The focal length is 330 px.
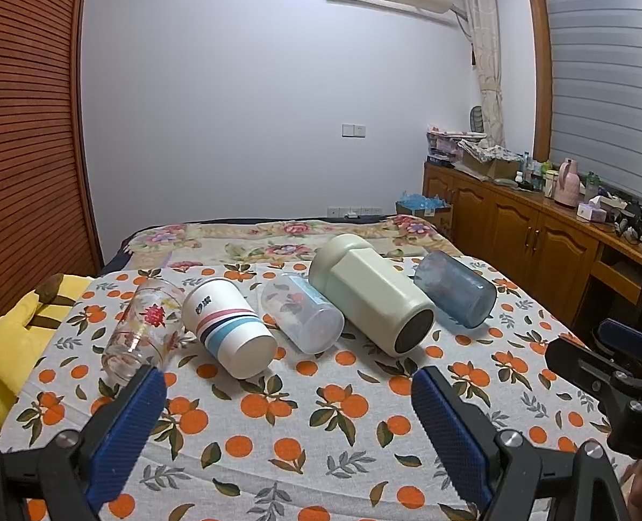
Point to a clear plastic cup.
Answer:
[304, 311]

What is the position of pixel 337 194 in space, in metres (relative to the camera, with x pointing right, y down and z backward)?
(0.121, -0.474, -2.328)

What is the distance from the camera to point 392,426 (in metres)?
0.241

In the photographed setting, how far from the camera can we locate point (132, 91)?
5.544 ft

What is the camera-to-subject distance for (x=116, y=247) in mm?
2083

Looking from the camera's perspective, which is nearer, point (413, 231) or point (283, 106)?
point (413, 231)

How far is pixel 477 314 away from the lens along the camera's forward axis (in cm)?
35.8

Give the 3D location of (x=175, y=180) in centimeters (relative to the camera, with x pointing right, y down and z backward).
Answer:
(-96.5, -55.1, -201.3)

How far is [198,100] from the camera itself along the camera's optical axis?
184.2 cm

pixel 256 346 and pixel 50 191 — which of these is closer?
pixel 256 346

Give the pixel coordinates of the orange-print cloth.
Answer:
(293, 459)

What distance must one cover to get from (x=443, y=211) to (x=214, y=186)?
4.948ft

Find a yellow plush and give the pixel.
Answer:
(8, 346)

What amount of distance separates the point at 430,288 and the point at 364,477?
0.259m

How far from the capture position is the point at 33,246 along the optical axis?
68.4 centimetres

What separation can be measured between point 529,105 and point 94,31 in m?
2.891

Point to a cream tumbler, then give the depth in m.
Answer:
(373, 292), 0.316 m

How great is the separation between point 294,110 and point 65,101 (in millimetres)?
1465

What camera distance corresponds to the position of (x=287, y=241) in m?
1.320

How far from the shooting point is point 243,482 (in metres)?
0.184

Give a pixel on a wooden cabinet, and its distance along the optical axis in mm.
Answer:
(540, 242), 1344 mm

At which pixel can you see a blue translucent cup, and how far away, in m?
[457, 287], 0.371 m

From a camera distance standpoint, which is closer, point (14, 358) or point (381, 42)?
point (14, 358)
